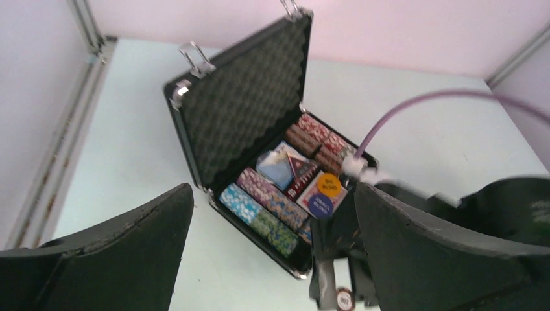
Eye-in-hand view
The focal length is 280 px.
What depth would a depth sensor at the camera report for pixel (445, 212)? Report lengths in cm. Pixel (445, 212) sits about 21.0 cm away.
Looking at this photo, is pixel (219, 152) farther from the camera than pixel (335, 192)? Return a boolean. False
Find the distance between pixel (526, 240) and the camera. Report lengths in cm. Roughly 16.4 cm.
Work out how far pixel (534, 72) is from the camera's viewpoint. Report lengths in cm. 80.7 cm.
distance pixel (335, 192) and pixel (82, 140)
Report lengths in cm. Somewhere around 48.6 cm.
Work out whether pixel (82, 140) or pixel (227, 123) is the more distant one. That's pixel (82, 140).
